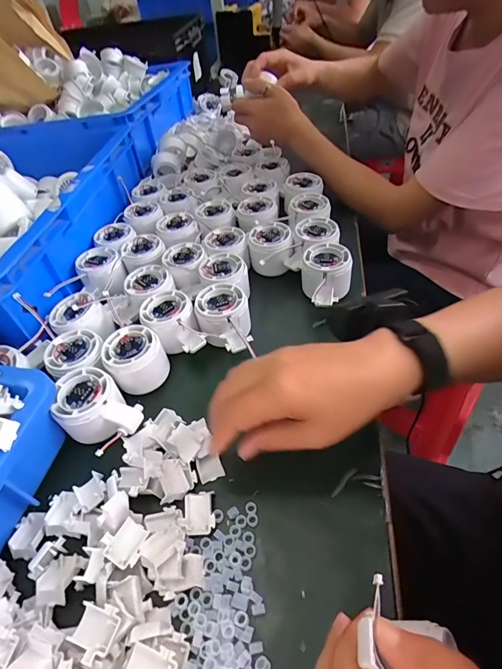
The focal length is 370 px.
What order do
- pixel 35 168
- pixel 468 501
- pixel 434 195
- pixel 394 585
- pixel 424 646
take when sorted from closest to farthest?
pixel 424 646 < pixel 394 585 < pixel 468 501 < pixel 434 195 < pixel 35 168

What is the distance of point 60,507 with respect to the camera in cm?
31.1

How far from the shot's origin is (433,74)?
1.906 ft

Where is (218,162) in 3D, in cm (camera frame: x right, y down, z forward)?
(-6.2, -33.3, 71.6)

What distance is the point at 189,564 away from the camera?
27.5 cm

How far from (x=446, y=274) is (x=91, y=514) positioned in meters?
0.699

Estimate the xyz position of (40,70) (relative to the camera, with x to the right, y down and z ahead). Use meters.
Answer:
(-0.444, -0.557, 0.782)

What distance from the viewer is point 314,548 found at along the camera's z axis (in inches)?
10.99

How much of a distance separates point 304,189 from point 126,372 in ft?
1.246

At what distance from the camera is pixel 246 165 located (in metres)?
0.635

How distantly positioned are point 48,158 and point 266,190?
0.447m

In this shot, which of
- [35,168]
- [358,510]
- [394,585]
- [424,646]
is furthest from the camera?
[35,168]

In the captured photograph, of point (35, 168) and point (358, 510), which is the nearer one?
point (358, 510)

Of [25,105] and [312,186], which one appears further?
[25,105]

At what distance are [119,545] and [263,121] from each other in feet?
1.987

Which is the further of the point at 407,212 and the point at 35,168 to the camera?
the point at 35,168

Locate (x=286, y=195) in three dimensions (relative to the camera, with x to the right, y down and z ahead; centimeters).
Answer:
(5.6, -22.3, 59.2)

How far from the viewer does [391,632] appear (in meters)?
0.180

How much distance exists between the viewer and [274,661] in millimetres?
236

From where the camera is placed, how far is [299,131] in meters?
0.581

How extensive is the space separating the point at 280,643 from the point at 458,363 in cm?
24.3

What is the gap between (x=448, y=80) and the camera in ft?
1.827
